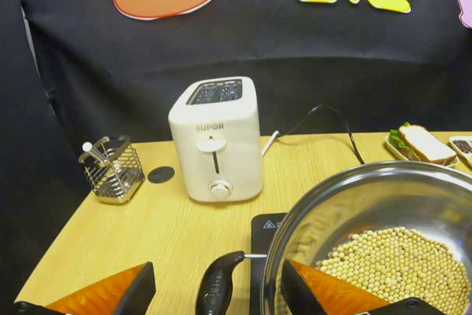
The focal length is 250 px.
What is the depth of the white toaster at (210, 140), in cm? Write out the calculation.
Actual size ≈ 10.8 cm
Edge pixels: (175, 144), (259, 136)
Apparent size = √((259 − 175)² + (144 − 136)²) = 84 px
Depth = focal length × actual size ÷ apparent size = 250 × 10.8 ÷ 84 = 32.1 cm
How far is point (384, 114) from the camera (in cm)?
54.7
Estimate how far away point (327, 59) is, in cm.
49.4
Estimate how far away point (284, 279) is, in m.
0.131
